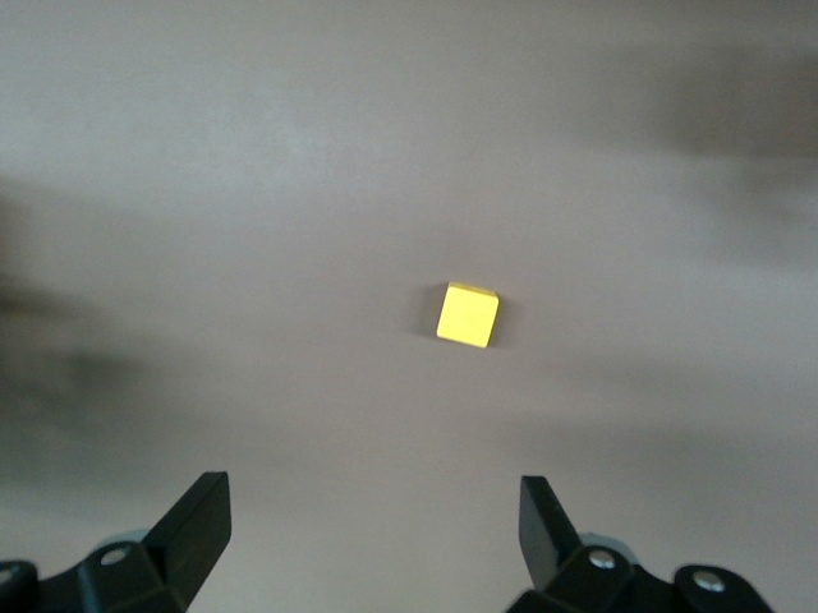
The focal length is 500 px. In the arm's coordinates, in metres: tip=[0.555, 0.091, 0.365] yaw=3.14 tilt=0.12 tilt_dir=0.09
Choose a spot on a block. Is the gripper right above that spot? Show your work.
Block: pixel (468, 316)
Spot straight below the gripper: (436, 329)
Gap right in the picture: about 0.031 m
Gap up in the picture: about 0.013 m
Picture right, in the arm's axes = (cos(yaw), sin(yaw)) = (cos(3.14), sin(3.14)) = (-1.000, 0.002)
Picture up, in the arm's axes = (-sin(yaw), cos(yaw)) = (-0.002, -1.000)
Move = gap right * picture right + gap up * picture up = 0.031 * (-1.000, 0.002) + 0.013 * (-0.002, -1.000) = (-0.031, -0.013) m
Target = tip + move = (0.555, 0.091) + (-0.031, -0.013) = (0.524, 0.078) m
Length of the move = sqrt((-0.031)^2 + (-0.013)^2) = 0.034 m
Lined up (within 0.02 m)? 0.034 >= 0.02, so no
